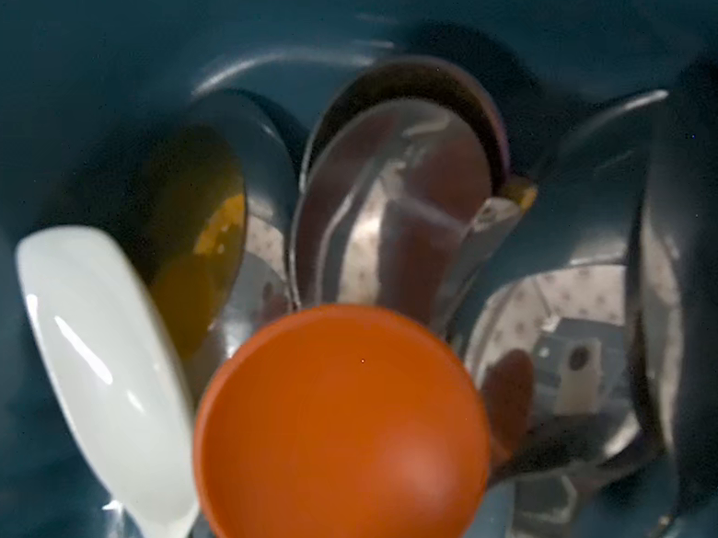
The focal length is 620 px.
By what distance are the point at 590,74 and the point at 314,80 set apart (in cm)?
5.3

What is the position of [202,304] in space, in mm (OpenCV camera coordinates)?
(-33, 7, 127)

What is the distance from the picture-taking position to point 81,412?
12.3 cm

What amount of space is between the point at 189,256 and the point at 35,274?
0.030 m

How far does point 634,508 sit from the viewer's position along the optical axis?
0.110m

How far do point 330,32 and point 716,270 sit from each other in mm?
80

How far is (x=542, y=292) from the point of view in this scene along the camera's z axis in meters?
0.102

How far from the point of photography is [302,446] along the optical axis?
8.2cm

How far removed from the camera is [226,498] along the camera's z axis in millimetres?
82

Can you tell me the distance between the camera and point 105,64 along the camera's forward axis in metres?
0.125

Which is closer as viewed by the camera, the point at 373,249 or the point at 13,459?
the point at 373,249

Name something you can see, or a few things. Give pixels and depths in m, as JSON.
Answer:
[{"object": "orange spoon", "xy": [341, 444], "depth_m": 0.083}]

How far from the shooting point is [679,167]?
0.095 m

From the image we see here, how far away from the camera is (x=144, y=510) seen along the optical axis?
0.126 metres

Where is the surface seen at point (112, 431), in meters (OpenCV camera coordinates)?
(-0.051, 0.031, 0.122)

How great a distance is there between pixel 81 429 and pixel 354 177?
7.4 cm

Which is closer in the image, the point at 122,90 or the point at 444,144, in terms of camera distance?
the point at 444,144
